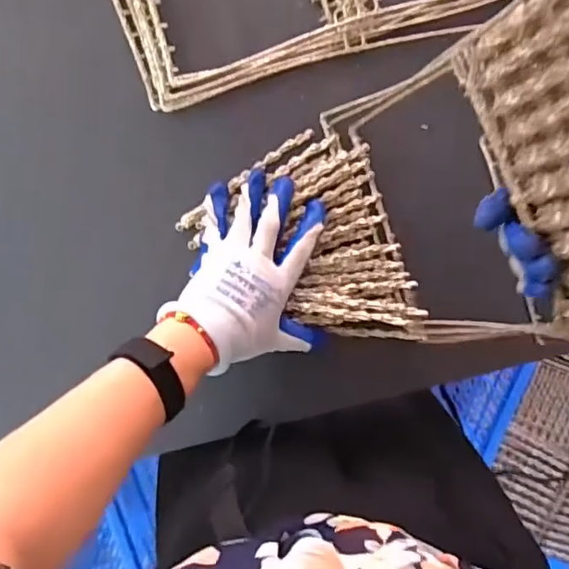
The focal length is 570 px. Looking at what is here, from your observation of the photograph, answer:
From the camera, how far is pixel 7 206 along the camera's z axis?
1.836ft

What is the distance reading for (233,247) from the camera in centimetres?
50.2

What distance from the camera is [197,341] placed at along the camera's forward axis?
1.486ft

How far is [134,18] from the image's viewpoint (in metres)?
0.500

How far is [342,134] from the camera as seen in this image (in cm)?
52.7

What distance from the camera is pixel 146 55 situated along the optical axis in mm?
507

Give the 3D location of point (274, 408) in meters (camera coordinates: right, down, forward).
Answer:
(-0.008, 0.122, 0.579)

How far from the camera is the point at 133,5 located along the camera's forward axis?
49.2cm

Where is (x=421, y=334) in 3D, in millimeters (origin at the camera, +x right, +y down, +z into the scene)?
(133, 46, 541)

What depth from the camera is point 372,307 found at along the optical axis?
52.0 centimetres

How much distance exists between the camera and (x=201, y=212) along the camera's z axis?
538 millimetres

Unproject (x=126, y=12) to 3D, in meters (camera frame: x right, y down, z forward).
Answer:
(-0.138, -0.243, 0.506)

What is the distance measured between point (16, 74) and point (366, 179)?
13.46 inches
